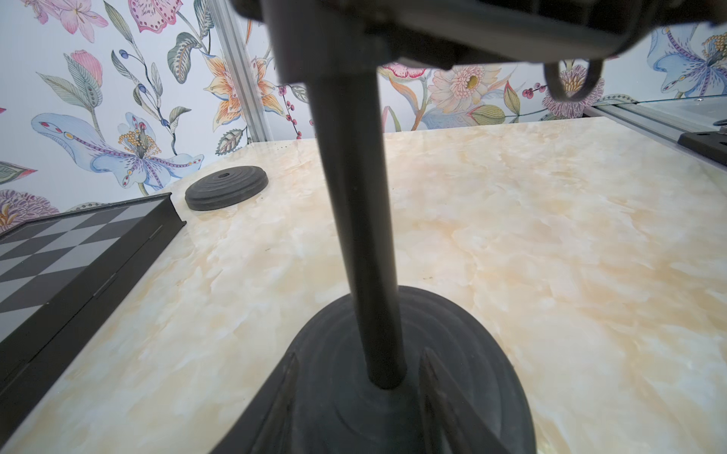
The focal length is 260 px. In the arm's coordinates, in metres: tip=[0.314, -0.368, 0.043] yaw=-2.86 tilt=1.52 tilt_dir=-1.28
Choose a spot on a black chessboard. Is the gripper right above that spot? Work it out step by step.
Black chessboard: pixel (74, 259)
Where the gripper would land: (360, 365)
Offset right in the picture ≈ -0.222 m
Offset up in the picture ≈ 0.097 m
Picture right, in the arm's axes = (cos(yaw), sin(yaw)) = (cos(-2.86), sin(-2.86)) = (-0.961, -0.278)
Picture up, in the arm's axes = (-sin(yaw), cos(yaw)) = (0.278, -0.961)
Move = offset right × picture right + offset up × picture up = -0.222 × (-0.961, -0.278) + 0.097 × (0.278, -0.961) = (0.240, -0.032) m
Goal = tip + move = (0.314, -0.368) + (0.240, -0.032) = (0.554, -0.400) m
Length of the move = √(0.240² + (-0.032)²) = 0.242 m
Lined up (within 0.02 m)? 0.242 ≥ 0.02, so no
